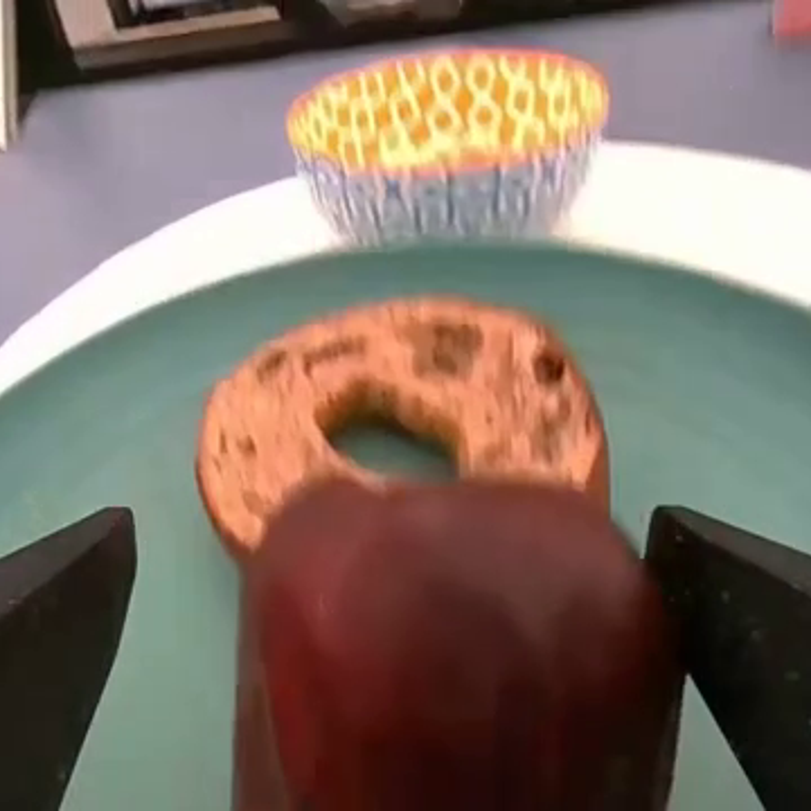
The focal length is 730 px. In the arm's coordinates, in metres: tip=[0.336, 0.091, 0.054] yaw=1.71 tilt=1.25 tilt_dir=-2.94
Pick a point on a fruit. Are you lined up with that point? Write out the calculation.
Fruit: pixel (451, 643)
Going straight down, the gripper lands at: (392, 531)
Gap right in the image: about 0.006 m
Gap up in the image: about -0.025 m
Image right, in the arm's axes = (cos(yaw), sin(yaw)) = (cos(1.71), sin(1.71)) = (-0.139, 0.990)
Image up, in the arm's axes = (-sin(yaw), cos(yaw)) = (-0.990, -0.139)
Move = gap right * image right + gap up * image up = 0.006 * (-0.139, 0.990) + (-0.025) * (-0.990, -0.139) = (0.024, 0.009) m
Target = tip + move = (0.336, 0.091) + (0.024, 0.009) = (0.360, 0.100) m
Length of the move = sqrt(0.024^2 + 0.009^2) = 0.026 m
Lined up (within 0.02 m)? 0.026 >= 0.02, so no
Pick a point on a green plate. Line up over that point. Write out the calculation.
Green plate: pixel (154, 643)
Going straight down, the gripper lands at: (392, 531)
Gap right in the image: about -0.060 m
Gap up in the image: about 0.021 m (measured parallel to the ground, though from here the point appears below the landing spot)
Image right, in the arm's axes = (cos(yaw), sin(yaw)) = (cos(1.71), sin(1.71)) = (-0.139, 0.990)
Image up, in the arm's axes = (-sin(yaw), cos(yaw)) = (-0.990, -0.139)
Move = gap right * image right + gap up * image up = -0.060 * (-0.139, 0.990) + 0.021 * (-0.990, -0.139) = (-0.012, -0.062) m
Target = tip + move = (0.336, 0.091) + (-0.012, -0.062) = (0.324, 0.029) m
Length of the move = sqrt((-0.012)^2 + (-0.062)^2) = 0.063 m
Already lined up (within 0.02 m)? 0.063 >= 0.02, so no
